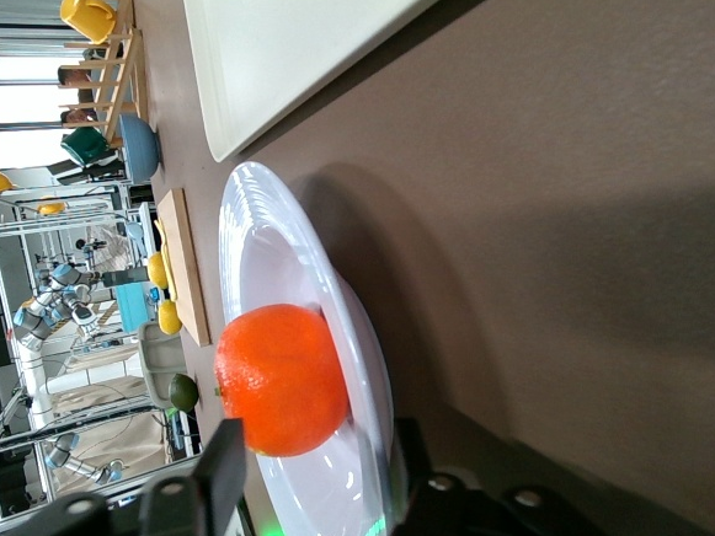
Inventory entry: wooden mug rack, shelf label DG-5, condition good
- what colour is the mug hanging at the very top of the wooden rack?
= The mug is yellow.
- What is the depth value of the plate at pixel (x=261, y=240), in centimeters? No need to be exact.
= 25
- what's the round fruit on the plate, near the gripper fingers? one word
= Orange
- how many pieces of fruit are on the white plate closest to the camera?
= Just one
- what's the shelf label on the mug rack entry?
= The shelf label is DG-5.
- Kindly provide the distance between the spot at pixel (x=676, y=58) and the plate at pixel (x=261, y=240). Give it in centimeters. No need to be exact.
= 20
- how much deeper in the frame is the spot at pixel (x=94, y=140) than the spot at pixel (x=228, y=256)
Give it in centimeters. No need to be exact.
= 71
